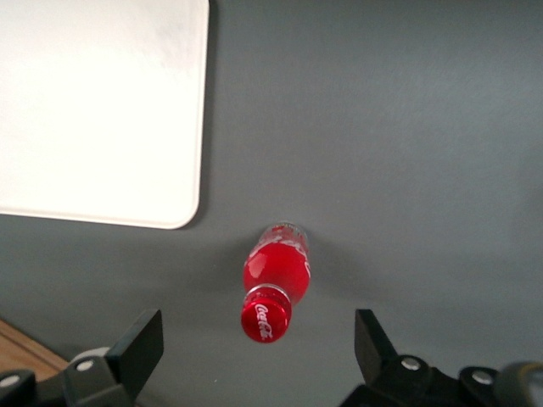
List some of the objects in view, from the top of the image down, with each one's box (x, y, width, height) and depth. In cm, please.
1. white plastic tray: [0, 0, 209, 228], 34.4 cm
2. red coca-cola bottle: [241, 222, 70, 121], 21.9 cm

